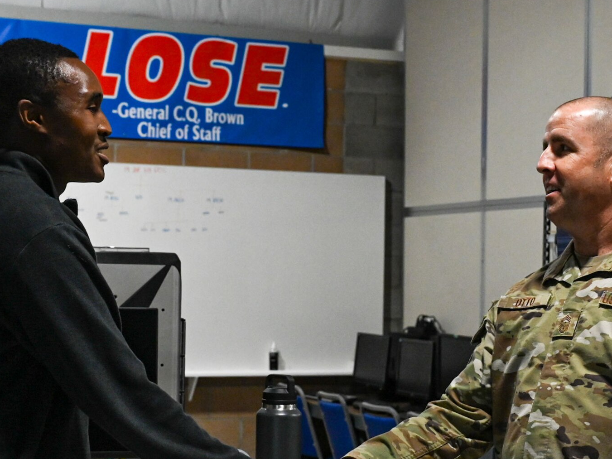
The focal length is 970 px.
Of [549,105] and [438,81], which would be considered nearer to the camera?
[549,105]

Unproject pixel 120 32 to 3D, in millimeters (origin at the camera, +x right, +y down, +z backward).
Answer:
(-1218, -1292, -6399)

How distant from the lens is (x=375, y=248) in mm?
6785

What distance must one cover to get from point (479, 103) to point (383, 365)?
178 centimetres

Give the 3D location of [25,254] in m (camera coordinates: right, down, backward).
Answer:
(-0.43, 0.04, -1.49)

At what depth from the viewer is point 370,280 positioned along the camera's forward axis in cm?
676

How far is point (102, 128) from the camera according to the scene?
173cm

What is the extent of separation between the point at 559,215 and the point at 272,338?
4603mm

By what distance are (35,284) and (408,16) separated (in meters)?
5.86

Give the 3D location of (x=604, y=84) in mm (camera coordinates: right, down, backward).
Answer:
(1509, -731, -4887)

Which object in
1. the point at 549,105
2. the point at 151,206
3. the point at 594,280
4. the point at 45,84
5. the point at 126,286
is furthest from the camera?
the point at 151,206

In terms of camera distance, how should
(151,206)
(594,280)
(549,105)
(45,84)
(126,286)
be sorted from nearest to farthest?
(45,84), (594,280), (126,286), (549,105), (151,206)

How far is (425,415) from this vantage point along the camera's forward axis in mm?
2153

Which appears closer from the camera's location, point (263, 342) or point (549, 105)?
point (549, 105)

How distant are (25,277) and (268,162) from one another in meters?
5.22

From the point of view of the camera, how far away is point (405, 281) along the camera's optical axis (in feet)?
22.5

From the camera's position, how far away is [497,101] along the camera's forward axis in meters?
5.85

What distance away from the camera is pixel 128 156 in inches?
251

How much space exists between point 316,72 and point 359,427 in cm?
255

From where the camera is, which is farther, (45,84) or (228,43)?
(228,43)

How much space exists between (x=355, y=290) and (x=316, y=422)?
948 millimetres

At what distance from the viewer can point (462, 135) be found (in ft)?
20.3

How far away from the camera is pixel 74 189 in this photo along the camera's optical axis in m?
6.15
